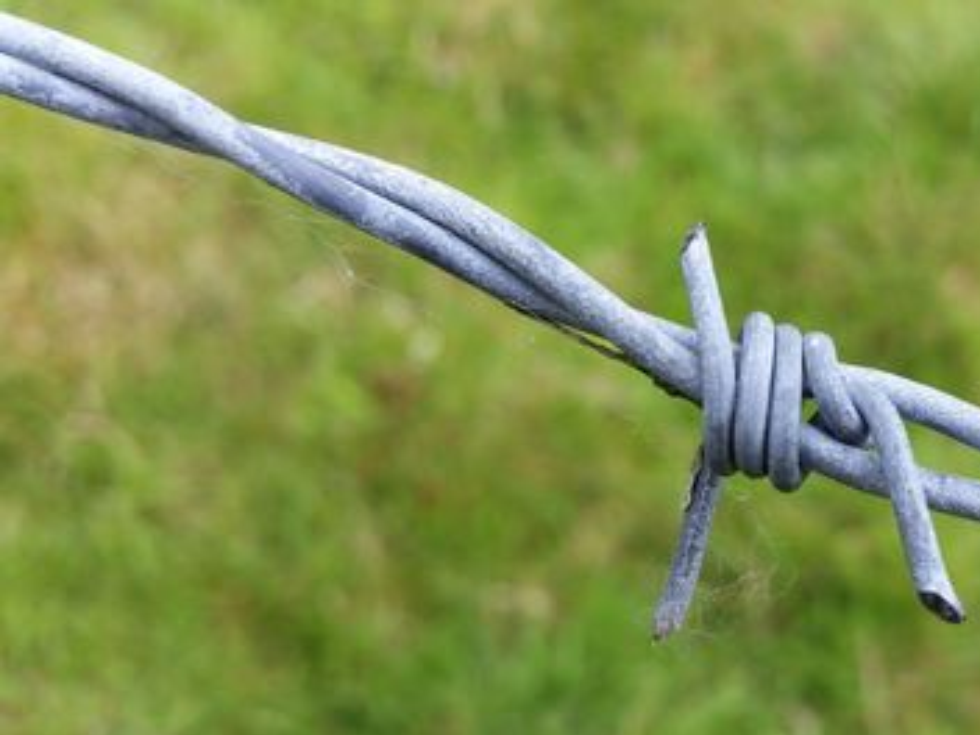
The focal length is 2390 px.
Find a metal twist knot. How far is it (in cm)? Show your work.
Location: (775, 435)
Endpoints: (683, 246), (953, 622)
Apparent size = sqrt((953 - 683)^2 + (622 - 246)^2) = 463 px
Real size: about 3.4 cm
Depth = focal length * real size / apparent size = 2390 * 3.4 / 463 = 17.6 cm
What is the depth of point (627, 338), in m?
0.18
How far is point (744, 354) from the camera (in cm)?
17.6
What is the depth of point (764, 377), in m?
0.17
